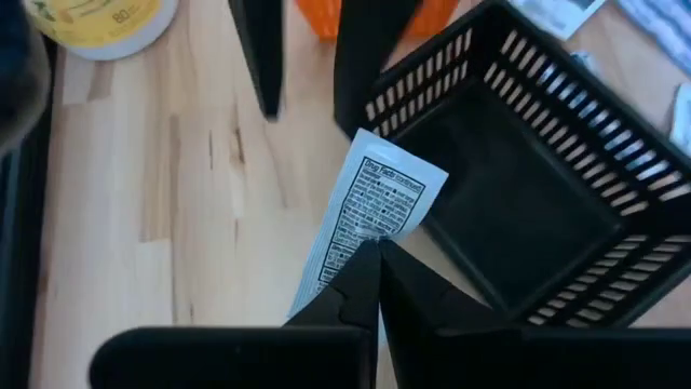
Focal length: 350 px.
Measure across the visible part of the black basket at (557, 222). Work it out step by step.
Real span ≈ 15.7 cm
Edges: (429, 42), (650, 305)
Span in the image = sqrt((650 - 429)^2 + (305 - 42)^2) = 344 px
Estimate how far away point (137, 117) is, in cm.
25.8
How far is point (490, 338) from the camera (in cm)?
4.0
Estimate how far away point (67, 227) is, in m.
0.244
